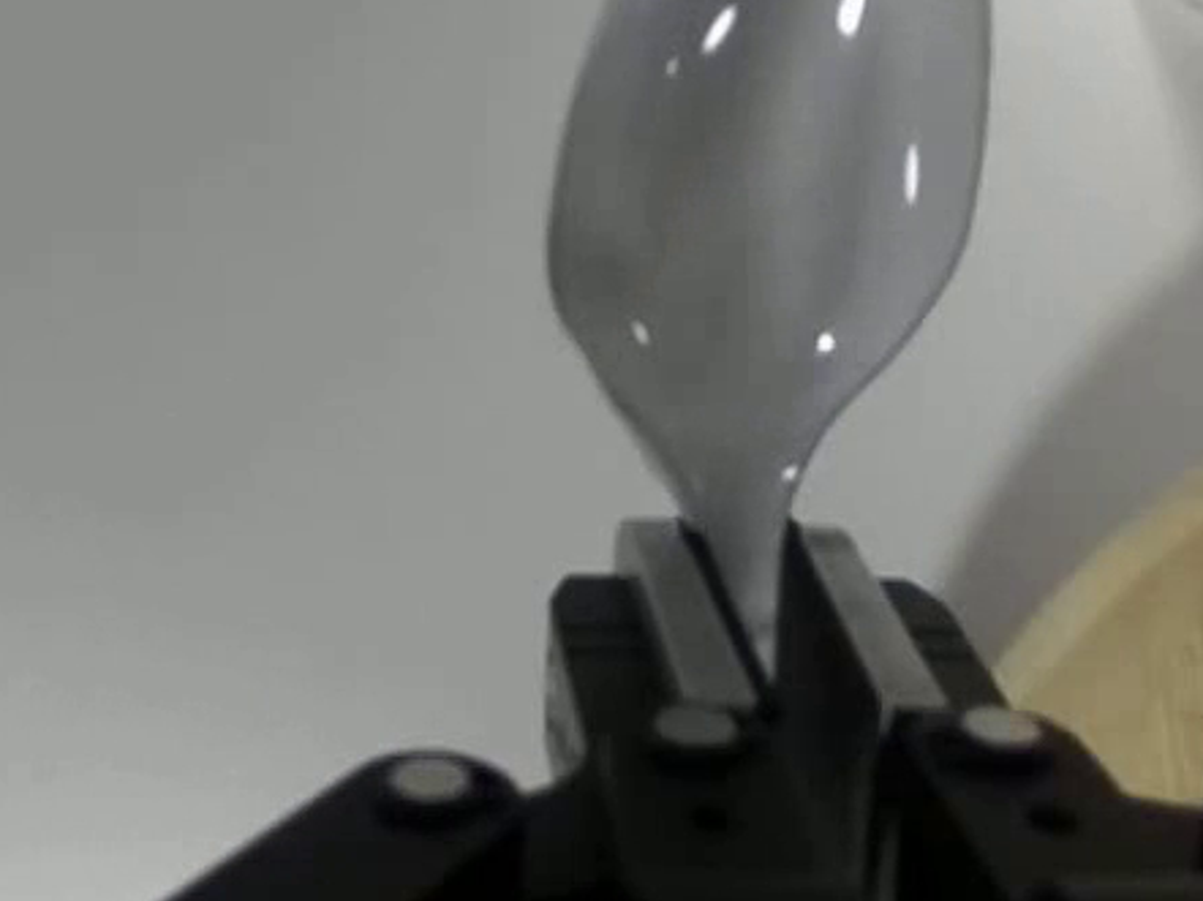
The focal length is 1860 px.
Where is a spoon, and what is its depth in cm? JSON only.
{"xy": [768, 151], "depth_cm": 16.6}
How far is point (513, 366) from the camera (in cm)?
30.8
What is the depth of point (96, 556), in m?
0.321
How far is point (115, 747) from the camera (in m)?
0.332
